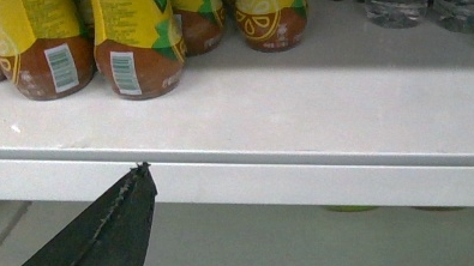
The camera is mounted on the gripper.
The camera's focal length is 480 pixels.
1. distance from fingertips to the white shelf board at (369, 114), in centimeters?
Distance is 26.5 cm.
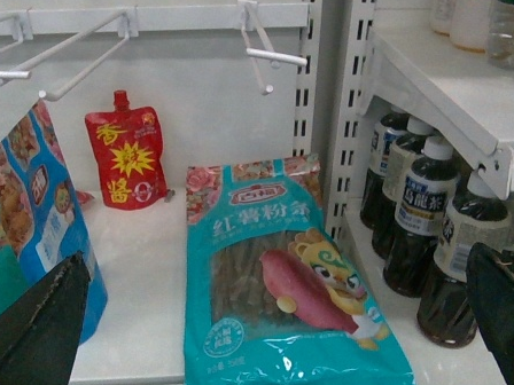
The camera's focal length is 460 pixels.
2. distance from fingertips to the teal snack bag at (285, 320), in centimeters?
Distance is 35.9 cm.
